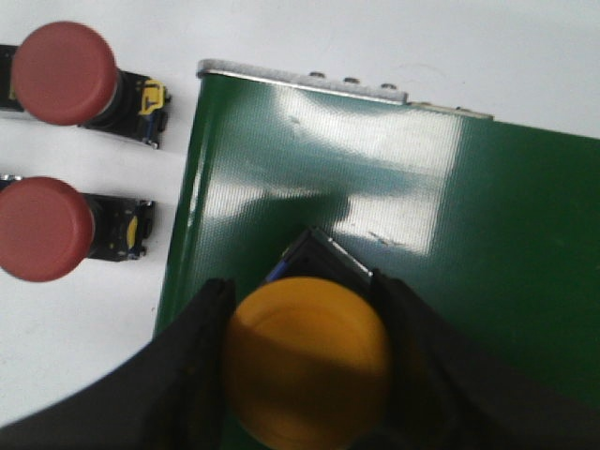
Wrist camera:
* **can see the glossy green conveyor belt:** Yes
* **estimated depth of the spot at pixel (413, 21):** 24 cm
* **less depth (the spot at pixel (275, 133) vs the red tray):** Not in the image
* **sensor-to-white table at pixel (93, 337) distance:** 24 cm
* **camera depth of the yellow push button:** 10 cm
